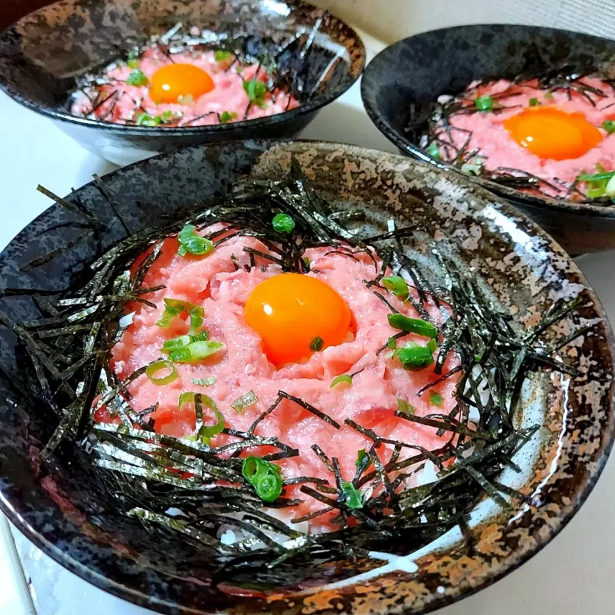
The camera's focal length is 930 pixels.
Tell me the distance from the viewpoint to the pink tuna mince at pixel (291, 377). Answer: 315 mm
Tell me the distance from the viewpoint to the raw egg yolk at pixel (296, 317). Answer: 323 mm
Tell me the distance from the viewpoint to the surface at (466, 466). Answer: 284 mm
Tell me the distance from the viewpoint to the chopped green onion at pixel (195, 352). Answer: 315 mm
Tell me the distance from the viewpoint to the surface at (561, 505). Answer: 259 mm
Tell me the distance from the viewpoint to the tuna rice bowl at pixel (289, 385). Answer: 308 mm
